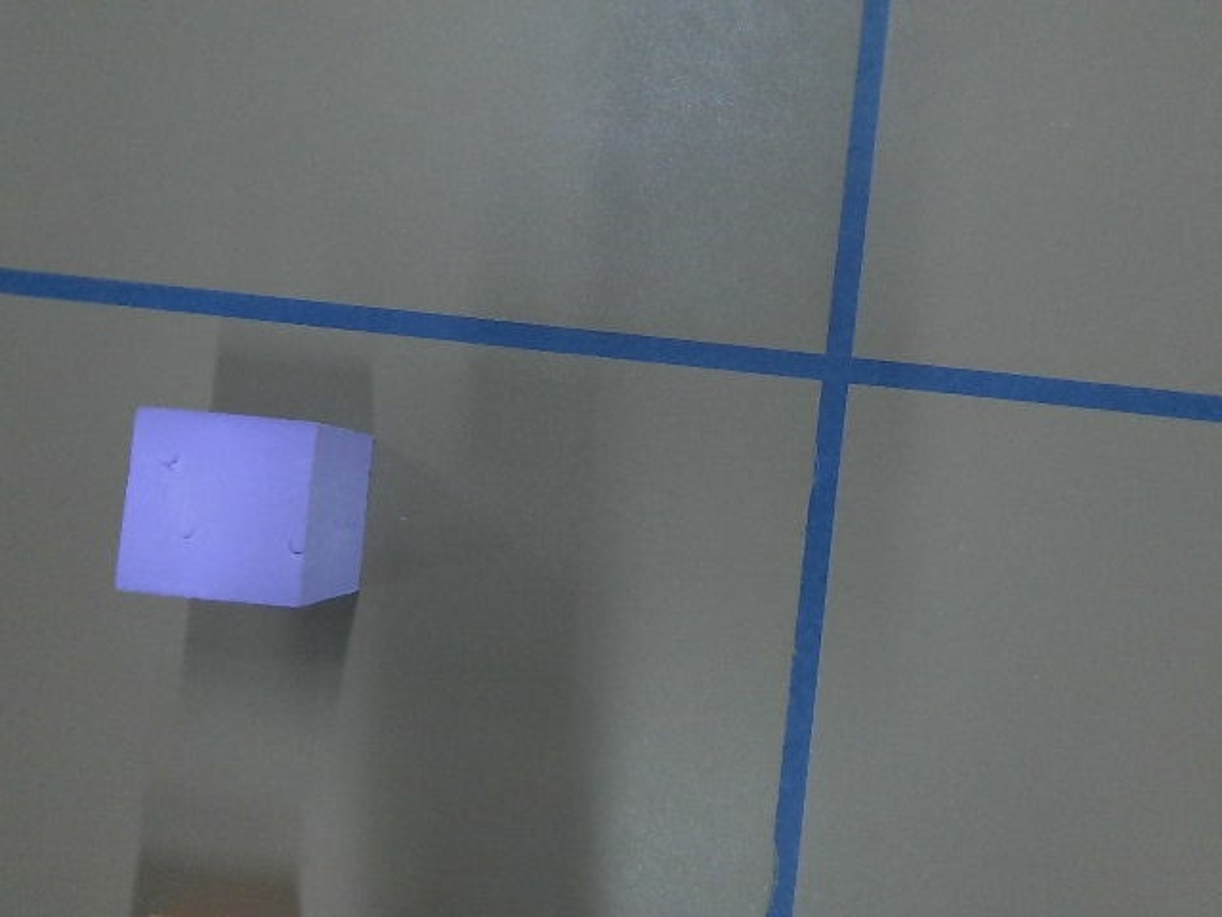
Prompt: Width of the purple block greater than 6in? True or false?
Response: False

